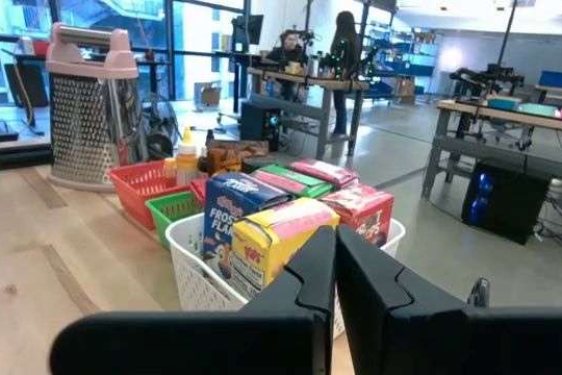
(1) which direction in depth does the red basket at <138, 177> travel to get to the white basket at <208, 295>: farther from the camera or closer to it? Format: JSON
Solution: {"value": "closer"}
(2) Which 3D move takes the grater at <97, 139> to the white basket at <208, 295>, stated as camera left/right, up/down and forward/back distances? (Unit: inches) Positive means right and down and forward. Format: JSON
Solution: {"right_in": 10, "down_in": 6, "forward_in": -11}
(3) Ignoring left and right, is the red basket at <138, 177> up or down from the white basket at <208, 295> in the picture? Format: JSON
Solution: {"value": "up"}
